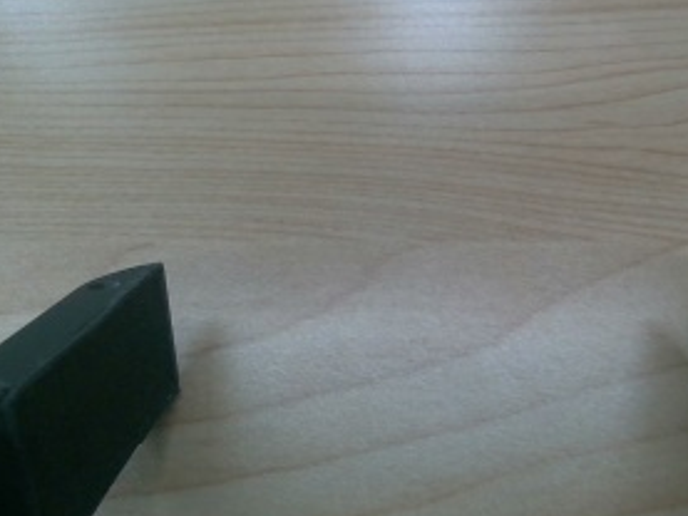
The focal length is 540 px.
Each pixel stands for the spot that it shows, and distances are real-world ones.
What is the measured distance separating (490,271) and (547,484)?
0.127 feet

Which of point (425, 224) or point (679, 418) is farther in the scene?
point (425, 224)

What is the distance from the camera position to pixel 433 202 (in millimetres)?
111

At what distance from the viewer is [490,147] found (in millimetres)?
116

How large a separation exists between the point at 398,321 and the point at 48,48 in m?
0.113

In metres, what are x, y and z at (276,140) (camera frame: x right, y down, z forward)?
(-0.015, -0.026, 0.121)

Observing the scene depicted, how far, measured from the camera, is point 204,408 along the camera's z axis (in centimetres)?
9.7

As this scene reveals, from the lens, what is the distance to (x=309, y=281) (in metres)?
0.106

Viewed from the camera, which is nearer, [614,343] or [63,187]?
[614,343]

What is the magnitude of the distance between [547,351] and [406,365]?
2.6cm

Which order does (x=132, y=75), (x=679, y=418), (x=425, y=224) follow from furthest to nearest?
(x=132, y=75), (x=425, y=224), (x=679, y=418)

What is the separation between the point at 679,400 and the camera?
0.295 ft

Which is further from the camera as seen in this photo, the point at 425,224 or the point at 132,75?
the point at 132,75

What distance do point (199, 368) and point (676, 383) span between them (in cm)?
8.5

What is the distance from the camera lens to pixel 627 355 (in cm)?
9.4

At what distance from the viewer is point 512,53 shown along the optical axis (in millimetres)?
127

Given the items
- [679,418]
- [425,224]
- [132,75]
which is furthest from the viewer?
[132,75]

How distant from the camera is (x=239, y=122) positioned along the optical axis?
12.4 cm

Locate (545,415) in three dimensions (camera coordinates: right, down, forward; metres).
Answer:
(0.035, 0.027, 0.091)

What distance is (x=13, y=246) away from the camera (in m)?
0.115

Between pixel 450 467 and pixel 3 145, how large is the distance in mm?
118

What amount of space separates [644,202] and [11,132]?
14.1 cm

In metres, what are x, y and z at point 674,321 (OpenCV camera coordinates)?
(0.062, 0.012, 0.096)
